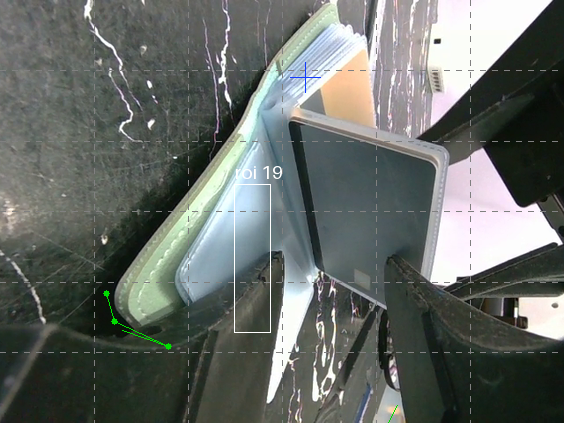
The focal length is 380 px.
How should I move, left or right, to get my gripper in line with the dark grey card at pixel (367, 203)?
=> right
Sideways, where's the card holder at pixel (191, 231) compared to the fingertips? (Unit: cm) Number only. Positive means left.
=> 4
